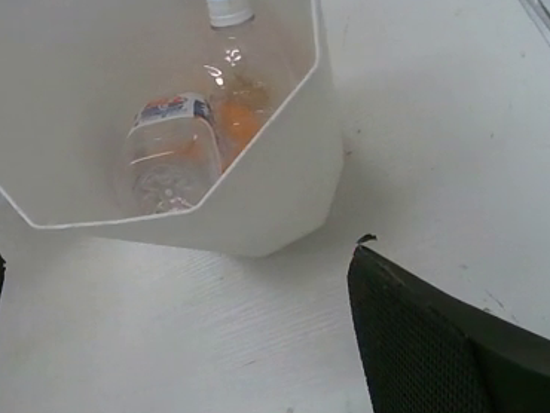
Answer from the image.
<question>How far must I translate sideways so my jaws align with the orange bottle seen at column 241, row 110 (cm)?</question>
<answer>right by 3.9 centimeters</answer>
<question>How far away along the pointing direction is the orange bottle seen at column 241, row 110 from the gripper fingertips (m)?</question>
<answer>0.267 meters</answer>
